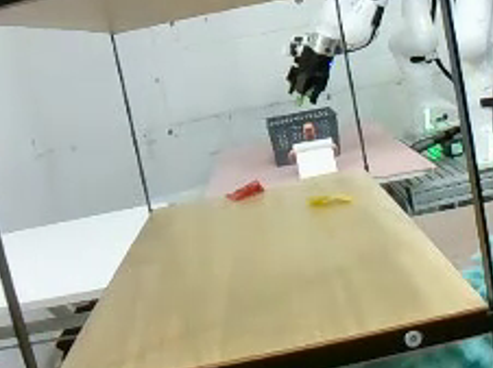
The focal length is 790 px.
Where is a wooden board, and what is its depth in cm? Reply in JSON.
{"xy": [232, 295], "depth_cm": 41.9}
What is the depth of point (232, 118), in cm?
363.4
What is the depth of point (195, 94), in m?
3.598
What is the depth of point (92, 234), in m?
1.493
